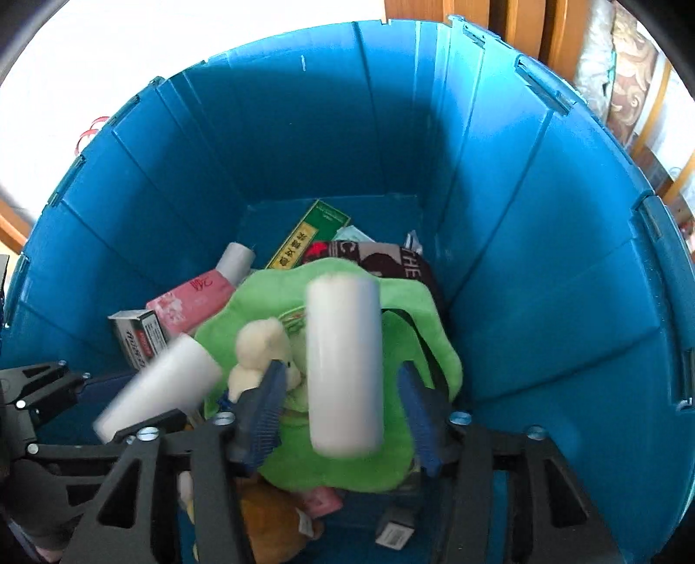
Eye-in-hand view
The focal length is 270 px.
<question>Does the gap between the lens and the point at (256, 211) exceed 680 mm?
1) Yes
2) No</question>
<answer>2)</answer>
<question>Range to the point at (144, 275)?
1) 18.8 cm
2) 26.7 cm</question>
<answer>2)</answer>
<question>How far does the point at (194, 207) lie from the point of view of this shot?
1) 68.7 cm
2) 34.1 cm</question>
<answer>2)</answer>
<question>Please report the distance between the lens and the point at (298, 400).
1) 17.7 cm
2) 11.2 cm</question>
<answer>1)</answer>
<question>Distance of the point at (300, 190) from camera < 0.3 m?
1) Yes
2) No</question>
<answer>2)</answer>
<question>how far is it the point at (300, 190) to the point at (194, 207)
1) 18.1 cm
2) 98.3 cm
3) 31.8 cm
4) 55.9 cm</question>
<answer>1)</answer>
